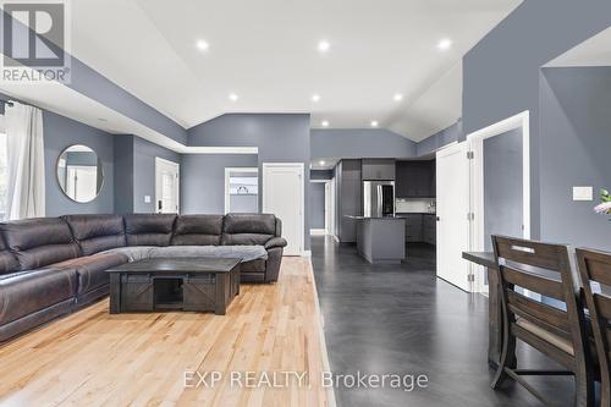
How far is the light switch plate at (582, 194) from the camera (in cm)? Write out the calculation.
Edges: (572, 193), (593, 193)
Physical size ≈ 17.4 cm
Size in the image = 593 - 572 = 21 px
Focal length ≈ 320 px
Distance from the camera = focal length · physical size / size in the image = 320 · 17.4 / 21 = 265.1 cm
